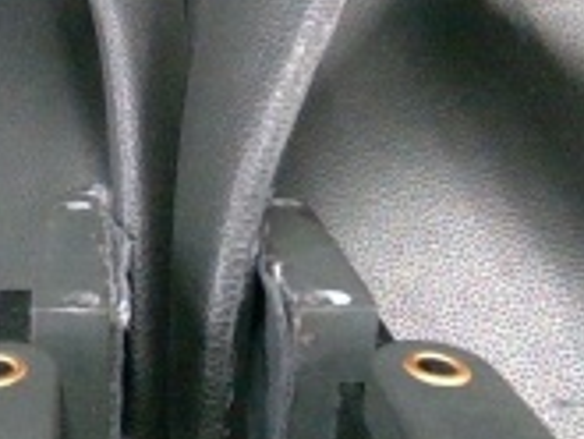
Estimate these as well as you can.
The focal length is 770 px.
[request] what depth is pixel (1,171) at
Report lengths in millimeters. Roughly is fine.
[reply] ~157 millimetres
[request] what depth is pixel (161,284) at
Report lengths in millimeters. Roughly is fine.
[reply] ~99 millimetres
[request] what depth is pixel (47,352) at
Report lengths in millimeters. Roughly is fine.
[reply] ~76 millimetres
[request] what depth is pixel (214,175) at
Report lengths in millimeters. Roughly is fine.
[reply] ~95 millimetres
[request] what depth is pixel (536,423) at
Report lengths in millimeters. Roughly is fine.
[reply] ~72 millimetres
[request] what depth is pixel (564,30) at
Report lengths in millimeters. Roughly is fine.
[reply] ~177 millimetres
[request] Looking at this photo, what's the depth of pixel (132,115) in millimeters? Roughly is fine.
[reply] ~105 millimetres
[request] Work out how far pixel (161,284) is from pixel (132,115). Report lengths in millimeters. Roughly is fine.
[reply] ~24 millimetres
